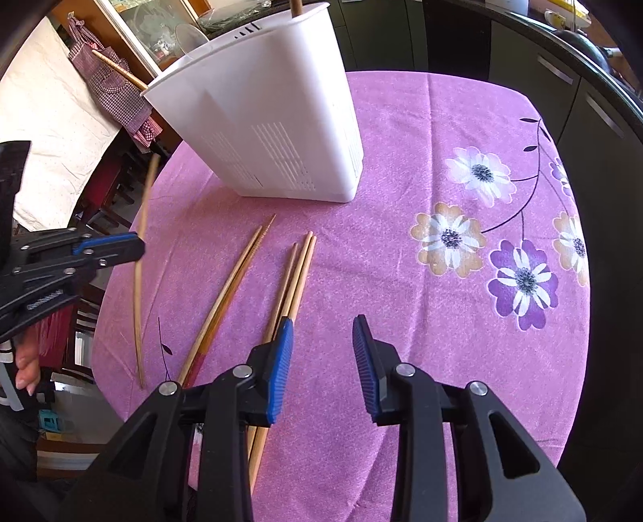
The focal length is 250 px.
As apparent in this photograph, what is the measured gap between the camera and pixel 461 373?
0.136 meters

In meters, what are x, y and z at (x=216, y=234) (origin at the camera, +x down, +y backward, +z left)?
(-0.032, -0.244, 0.108)

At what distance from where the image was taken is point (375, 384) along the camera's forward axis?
0.240 ft

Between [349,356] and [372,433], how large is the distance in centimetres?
5.9

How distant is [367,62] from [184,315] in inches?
69.95

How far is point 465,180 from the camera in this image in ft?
0.616

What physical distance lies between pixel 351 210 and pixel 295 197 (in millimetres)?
53

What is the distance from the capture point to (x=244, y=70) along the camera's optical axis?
0.097m

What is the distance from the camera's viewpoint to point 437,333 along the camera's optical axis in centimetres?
15.2

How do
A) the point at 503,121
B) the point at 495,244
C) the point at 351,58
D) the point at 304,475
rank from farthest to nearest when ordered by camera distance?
the point at 351,58
the point at 503,121
the point at 495,244
the point at 304,475

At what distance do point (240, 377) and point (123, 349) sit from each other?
282 millimetres

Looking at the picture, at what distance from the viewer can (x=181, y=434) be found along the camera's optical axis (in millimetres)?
53

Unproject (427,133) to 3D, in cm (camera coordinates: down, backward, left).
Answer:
(-14.1, -21.9, -11.5)

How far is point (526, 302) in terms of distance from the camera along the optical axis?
0.446 feet

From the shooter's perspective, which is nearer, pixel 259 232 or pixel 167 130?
pixel 259 232

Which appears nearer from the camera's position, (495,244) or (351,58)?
(495,244)

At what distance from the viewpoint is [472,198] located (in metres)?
0.179
